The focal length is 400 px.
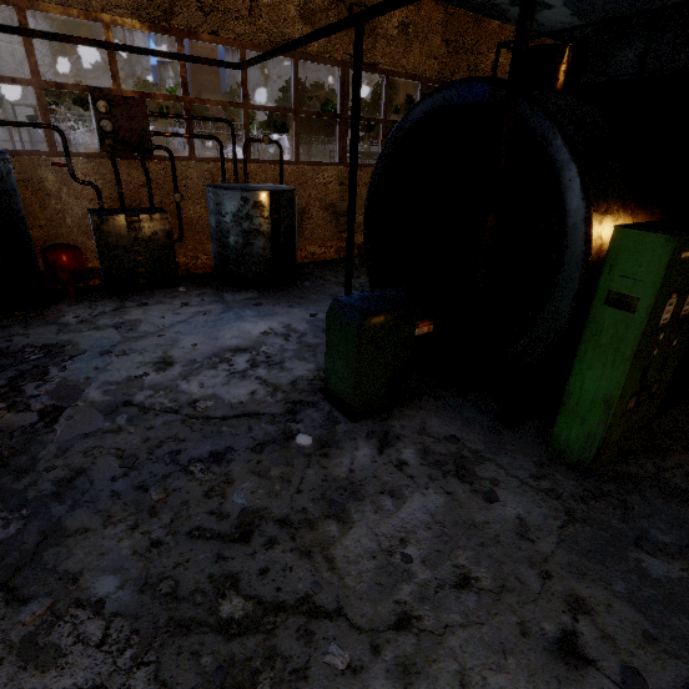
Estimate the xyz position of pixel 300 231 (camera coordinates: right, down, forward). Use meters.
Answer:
(-1.23, -3.19, 11.16)

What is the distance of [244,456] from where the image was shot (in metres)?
4.21

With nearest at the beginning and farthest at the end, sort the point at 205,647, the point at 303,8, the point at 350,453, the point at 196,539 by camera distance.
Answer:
the point at 205,647 < the point at 196,539 < the point at 350,453 < the point at 303,8

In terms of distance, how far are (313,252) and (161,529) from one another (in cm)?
930

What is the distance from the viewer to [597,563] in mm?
3214

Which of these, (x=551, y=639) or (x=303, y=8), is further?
(x=303, y=8)

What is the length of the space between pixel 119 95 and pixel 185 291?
12.8ft

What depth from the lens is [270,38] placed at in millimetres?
8917

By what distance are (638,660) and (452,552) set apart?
1277 millimetres

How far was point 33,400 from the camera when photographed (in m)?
4.94

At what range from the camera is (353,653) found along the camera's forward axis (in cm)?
261

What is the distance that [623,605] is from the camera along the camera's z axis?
2.92 m

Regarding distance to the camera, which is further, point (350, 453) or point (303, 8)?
point (303, 8)

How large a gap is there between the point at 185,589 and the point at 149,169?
28.3 ft

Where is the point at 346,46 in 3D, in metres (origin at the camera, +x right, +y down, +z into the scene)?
(0.05, -7.53, 9.85)

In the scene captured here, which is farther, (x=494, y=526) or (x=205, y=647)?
(x=494, y=526)

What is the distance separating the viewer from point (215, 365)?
5.92 meters

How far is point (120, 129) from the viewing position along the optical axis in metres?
7.85

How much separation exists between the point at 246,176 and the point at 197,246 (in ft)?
6.83

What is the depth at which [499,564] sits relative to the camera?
3184mm

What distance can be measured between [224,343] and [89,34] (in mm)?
104788

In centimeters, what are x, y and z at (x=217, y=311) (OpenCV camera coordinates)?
(-246, -66, 784)

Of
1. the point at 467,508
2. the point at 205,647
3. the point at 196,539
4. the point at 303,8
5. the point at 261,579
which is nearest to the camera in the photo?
the point at 205,647
